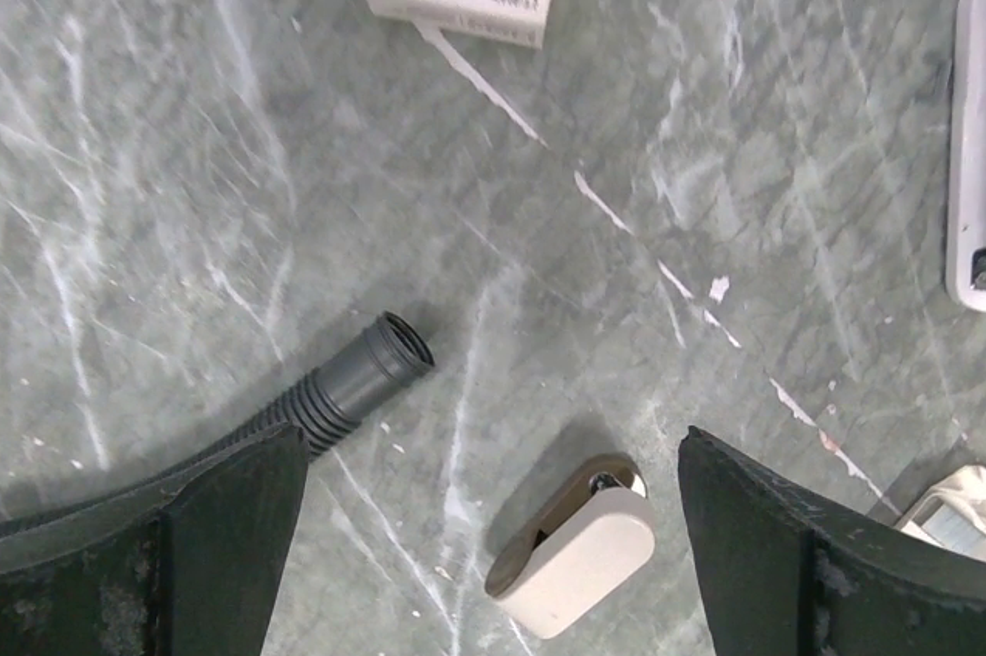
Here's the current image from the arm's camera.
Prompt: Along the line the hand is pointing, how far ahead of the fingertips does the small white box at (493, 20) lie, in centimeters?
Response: Around 12.3 cm.

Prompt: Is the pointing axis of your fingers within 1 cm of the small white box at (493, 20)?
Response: No.

